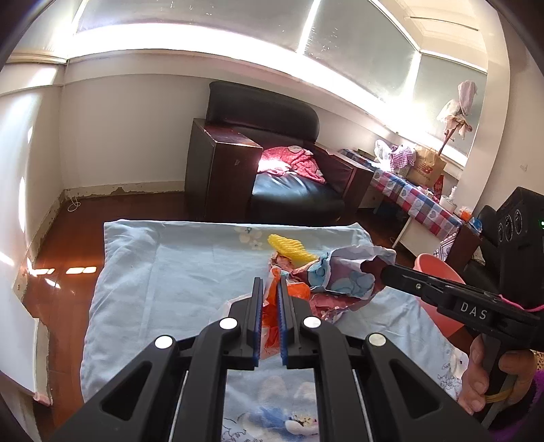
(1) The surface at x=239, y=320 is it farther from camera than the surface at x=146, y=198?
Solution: no
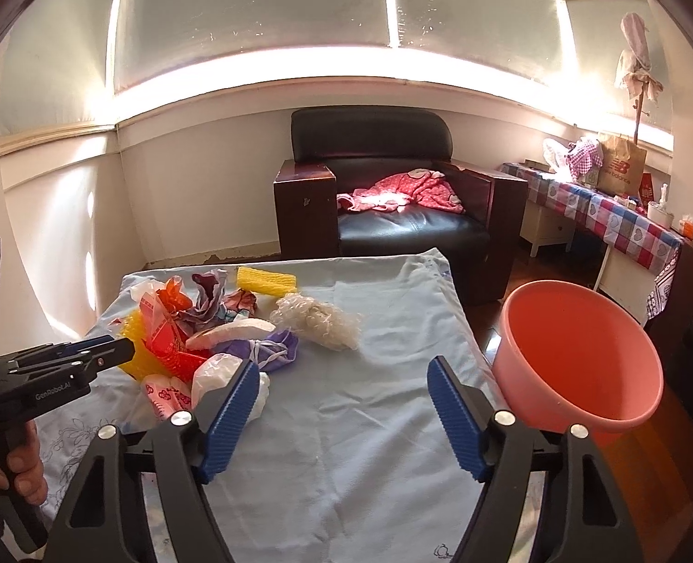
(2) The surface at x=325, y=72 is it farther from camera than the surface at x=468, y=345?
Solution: yes
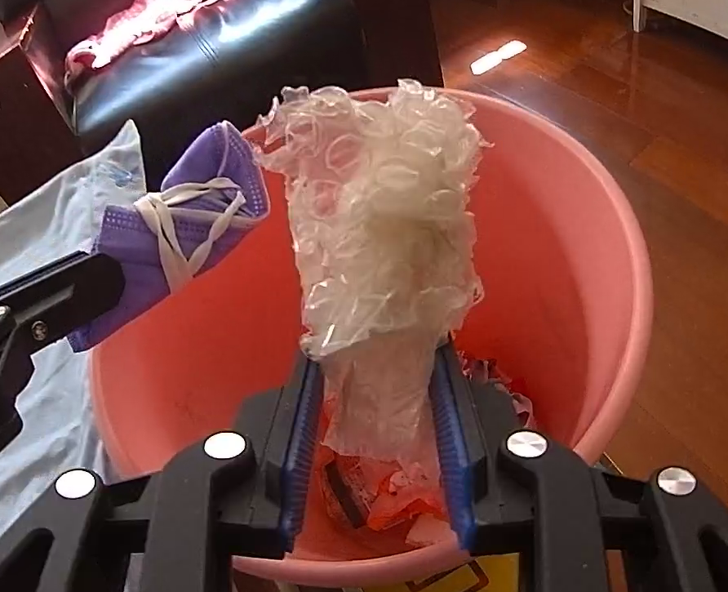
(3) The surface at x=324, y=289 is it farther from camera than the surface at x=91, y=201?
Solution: no
